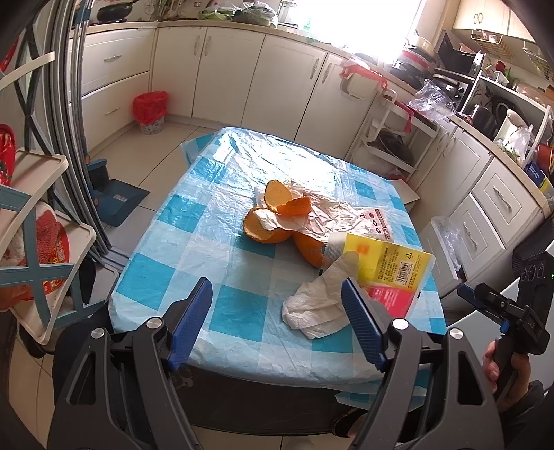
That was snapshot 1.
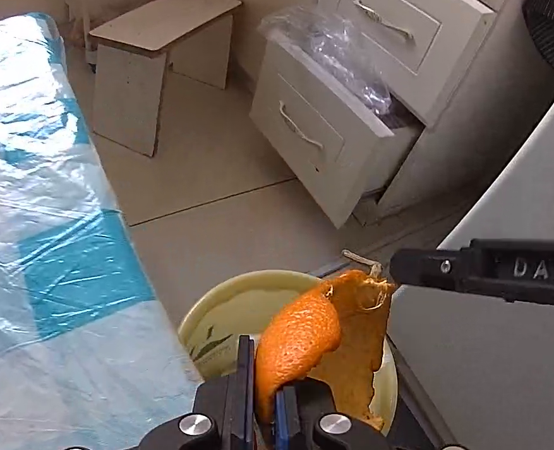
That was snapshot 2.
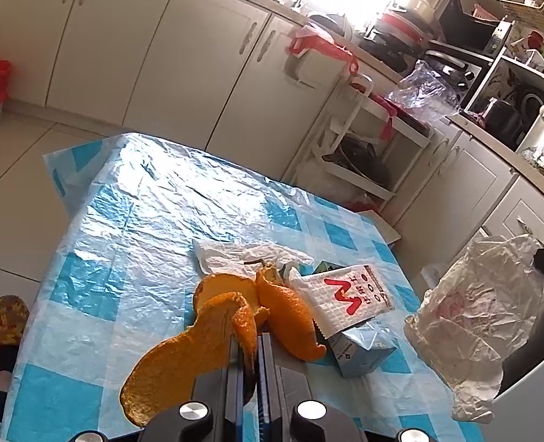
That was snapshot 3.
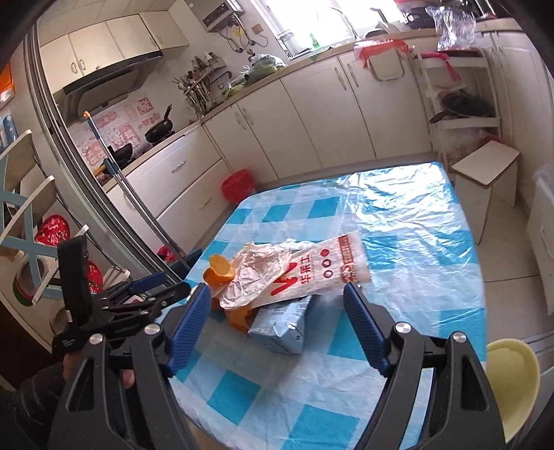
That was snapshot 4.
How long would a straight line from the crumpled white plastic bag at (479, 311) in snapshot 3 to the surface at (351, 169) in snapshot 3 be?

roughly 109.2 centimeters

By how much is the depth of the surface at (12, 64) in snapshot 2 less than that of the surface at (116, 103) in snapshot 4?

99.9 centimeters

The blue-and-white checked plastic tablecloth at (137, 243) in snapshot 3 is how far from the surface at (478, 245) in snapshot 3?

roughly 31.7 centimeters

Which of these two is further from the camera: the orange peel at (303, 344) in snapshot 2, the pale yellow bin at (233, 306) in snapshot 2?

the pale yellow bin

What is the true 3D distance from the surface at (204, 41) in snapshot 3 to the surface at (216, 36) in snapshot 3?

roughly 4.8 centimeters

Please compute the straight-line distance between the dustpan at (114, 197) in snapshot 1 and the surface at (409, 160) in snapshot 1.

roughly 158.4 centimeters

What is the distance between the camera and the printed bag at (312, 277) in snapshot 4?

roughly 22.4 centimeters

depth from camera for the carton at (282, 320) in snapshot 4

roughly 19.2 centimeters

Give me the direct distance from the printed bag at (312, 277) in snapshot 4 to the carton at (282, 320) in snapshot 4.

roughly 5.8 centimeters

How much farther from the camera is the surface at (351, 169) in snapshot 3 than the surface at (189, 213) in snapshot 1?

100.5 centimeters

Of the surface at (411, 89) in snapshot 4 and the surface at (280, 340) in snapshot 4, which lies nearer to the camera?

the surface at (280, 340) in snapshot 4

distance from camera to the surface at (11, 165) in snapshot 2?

roughly 18.5 centimeters

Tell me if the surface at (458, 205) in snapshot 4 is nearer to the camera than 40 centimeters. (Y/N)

Y

